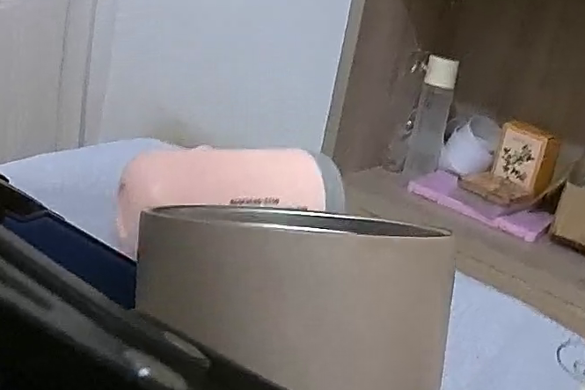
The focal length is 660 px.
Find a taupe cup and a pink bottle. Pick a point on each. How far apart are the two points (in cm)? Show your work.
Taupe cup: at (332, 305), depth ≈ 10.8 cm
Pink bottle: at (259, 179), depth ≈ 33.5 cm
Offset in the image plane ≈ 5.8 cm
Depth offset = 33.5 − 10.8 = 22.7 cm
Straight-line distance = √(offset in the image plane² + depth offset²) = √(5.8² + 22.7²) = 23.4 cm
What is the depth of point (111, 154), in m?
0.481
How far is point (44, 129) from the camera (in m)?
1.437
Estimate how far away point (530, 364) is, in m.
0.319
